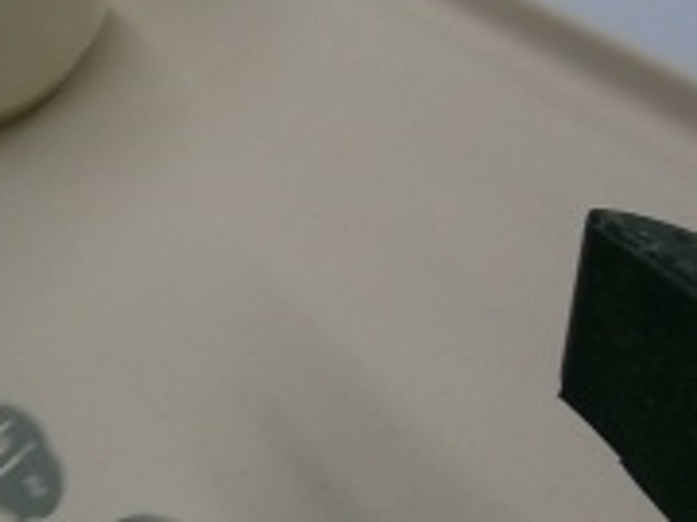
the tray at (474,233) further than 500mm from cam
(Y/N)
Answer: N.
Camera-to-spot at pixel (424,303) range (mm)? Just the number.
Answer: 198
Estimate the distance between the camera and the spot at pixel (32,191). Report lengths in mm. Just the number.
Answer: 228
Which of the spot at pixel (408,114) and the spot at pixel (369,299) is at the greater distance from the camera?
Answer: spot at pixel (408,114)
